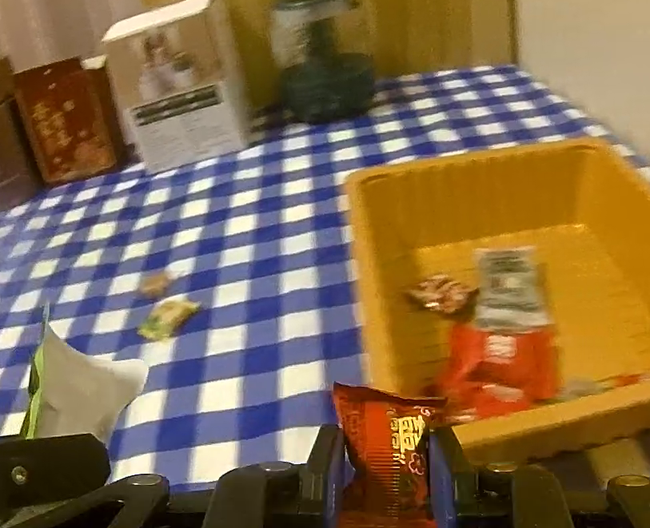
**Need depth of the orange plastic tray at pixel (643, 258) from the camera.**
It's 36 cm away.

**between the point at (588, 73) and the point at (9, 140) which is further from camera**
I think the point at (9, 140).

**Along the viewing direction, how far away is the small red wrapped snack at pixel (392, 465)?**
Looks like 13 cm.

